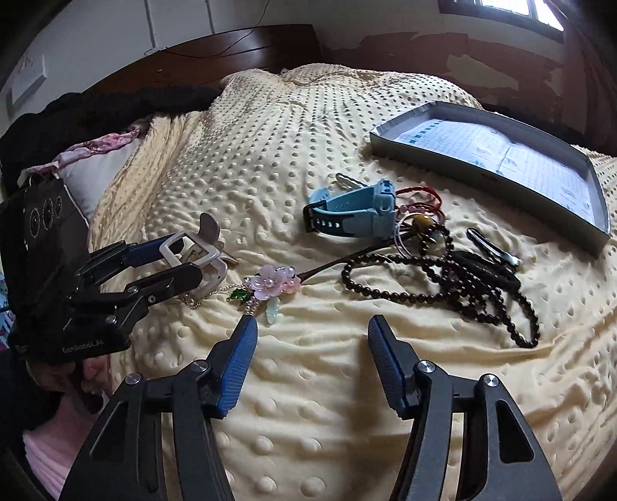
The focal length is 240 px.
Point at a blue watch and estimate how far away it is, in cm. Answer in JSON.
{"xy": [363, 212], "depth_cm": 16.6}
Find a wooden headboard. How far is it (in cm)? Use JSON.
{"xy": [198, 70], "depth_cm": 80.1}
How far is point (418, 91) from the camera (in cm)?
39.8
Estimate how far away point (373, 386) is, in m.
0.10
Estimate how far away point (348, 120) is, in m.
0.34
